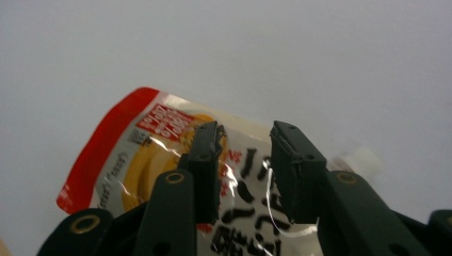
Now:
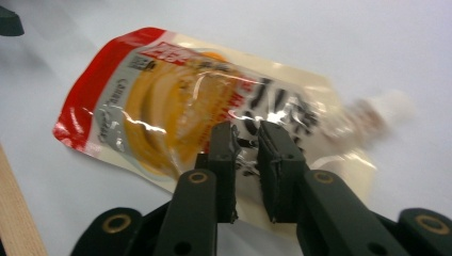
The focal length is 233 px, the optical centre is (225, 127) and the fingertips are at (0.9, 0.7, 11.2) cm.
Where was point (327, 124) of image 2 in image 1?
[134, 54]
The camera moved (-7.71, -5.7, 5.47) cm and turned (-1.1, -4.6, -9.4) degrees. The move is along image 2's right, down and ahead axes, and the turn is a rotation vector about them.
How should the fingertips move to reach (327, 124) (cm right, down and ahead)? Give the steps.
Same point in image 1: (134, 54)
Lens distortion: small
Corrected for the turn = (134, 54) rotated by (1.1, 4.6, 9.4) degrees = (167, 39)
Parallax in x = 167 - 327 = -160 px
Pixels from centre = 167 - 225 = -58 px
Depth = (focal length * move right - pixels from centre * move ahead) / parallax = (233 * (-7.71) - (-58) * 5.47) / (-160) = (-1796.43 - (-317.26)) / (-160) = -1479.17 / (-160) = 9.2 cm
Right of the camera = (x - centre x) * depth / focal length = (327 - 225) * 9.2 / 233 = 4.0 cm
Down from the camera = (y - centre y) * depth / focal length = (124 - 127) * 9.2 / 233 = -0.1 cm
Offset = (right, down, depth) - fingertips = (4.0, -0.1, 9.2) - (0.9, 0.7, 11.2) = (3.1, -0.8, -2.0) cm
Would the fingertips close on that exact spot? maybe
